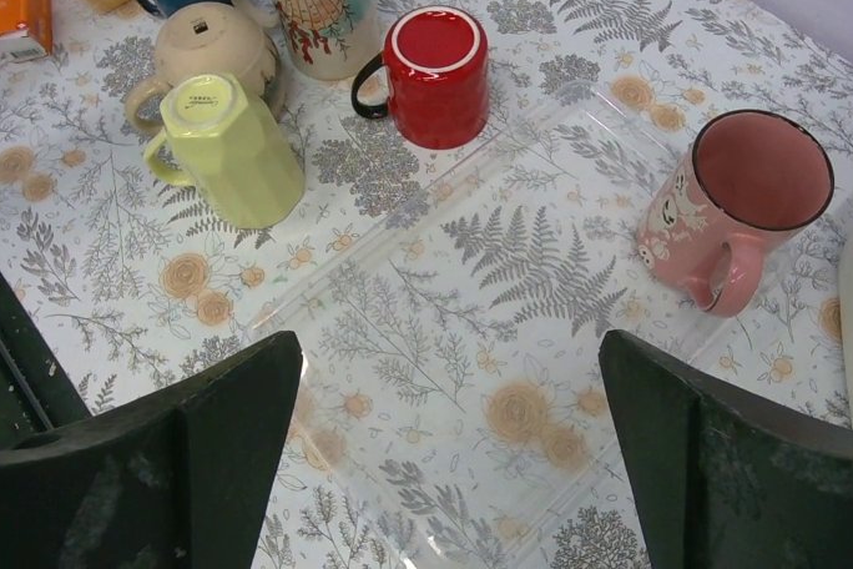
- Suppose the lens faces south horizontally: is the beige mug at (211, 41) more to the west or east of the image centre?
A: west B: east
- B
- If you swept your gaze across the photo from one side edge to the other, which edge, right or left, should you start from to reach the beige mug at (211, 41) as late as possible?
A: left B: right
- B
